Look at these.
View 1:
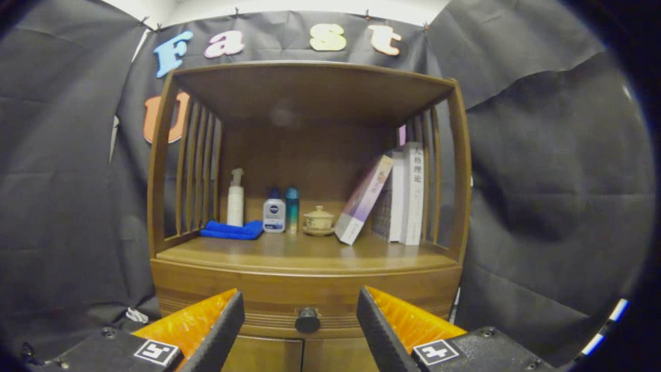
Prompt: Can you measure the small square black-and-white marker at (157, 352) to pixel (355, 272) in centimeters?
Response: About 33.4 cm.

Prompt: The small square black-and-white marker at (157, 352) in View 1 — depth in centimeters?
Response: Close to 4.7 cm.

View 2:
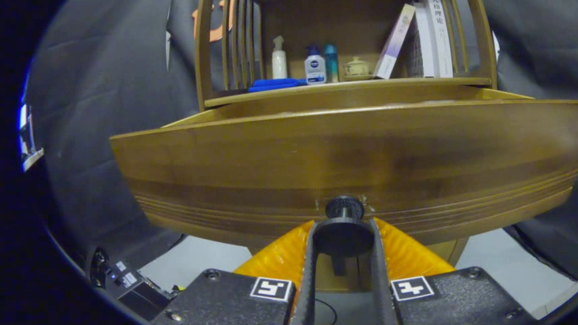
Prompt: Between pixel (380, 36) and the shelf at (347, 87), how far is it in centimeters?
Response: Roughly 42.2 cm in a straight line.

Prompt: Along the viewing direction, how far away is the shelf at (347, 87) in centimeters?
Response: Depth: 30.8 cm.

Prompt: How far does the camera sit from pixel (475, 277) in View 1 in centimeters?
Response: I'd say 83.7 cm.

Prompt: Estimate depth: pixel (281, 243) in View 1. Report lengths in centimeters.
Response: Looks like 52.4 cm.

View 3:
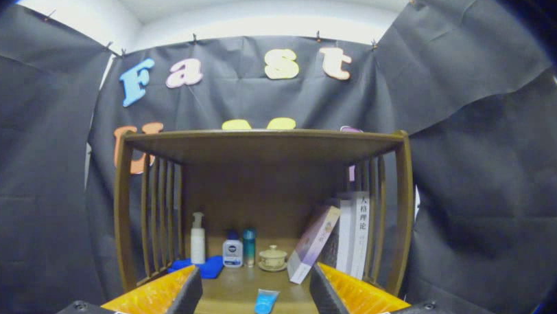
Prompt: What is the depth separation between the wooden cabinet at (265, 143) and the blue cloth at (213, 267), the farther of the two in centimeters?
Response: Around 10.6 cm, I think.

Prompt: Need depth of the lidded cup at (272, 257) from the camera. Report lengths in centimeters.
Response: 55.7 cm.

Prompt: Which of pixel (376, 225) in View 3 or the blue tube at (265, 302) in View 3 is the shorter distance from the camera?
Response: That's the blue tube at (265, 302) in View 3.

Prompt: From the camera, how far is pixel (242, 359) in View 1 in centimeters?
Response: About 29.9 cm from the camera.

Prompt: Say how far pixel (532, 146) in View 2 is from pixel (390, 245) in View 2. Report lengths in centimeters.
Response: Estimated: 14.8 cm.

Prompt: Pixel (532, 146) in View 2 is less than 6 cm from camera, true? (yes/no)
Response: no

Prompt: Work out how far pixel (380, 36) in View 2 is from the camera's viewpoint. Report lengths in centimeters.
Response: That's 52.4 cm.

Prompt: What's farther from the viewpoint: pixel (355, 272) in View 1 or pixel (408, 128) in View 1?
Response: My answer is pixel (408, 128) in View 1.

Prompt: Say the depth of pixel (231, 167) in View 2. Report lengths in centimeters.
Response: It's about 15.2 cm away.

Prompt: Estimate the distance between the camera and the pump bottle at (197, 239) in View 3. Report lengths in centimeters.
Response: 58.6 cm, roughly.

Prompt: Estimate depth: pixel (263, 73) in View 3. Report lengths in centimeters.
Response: The depth is 118.9 cm.

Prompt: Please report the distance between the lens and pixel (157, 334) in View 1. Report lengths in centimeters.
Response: It's about 6.3 cm away.

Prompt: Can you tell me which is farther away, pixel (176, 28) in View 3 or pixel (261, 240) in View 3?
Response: Probably pixel (176, 28) in View 3.

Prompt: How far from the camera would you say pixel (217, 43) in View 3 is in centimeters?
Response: It's about 126.3 cm away.

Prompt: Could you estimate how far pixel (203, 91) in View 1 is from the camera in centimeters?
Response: Depth: 42.6 cm.

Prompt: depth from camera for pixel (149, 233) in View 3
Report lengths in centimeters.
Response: About 43.6 cm from the camera.

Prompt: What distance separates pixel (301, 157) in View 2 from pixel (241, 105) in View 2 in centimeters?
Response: They're about 28.6 cm apart.

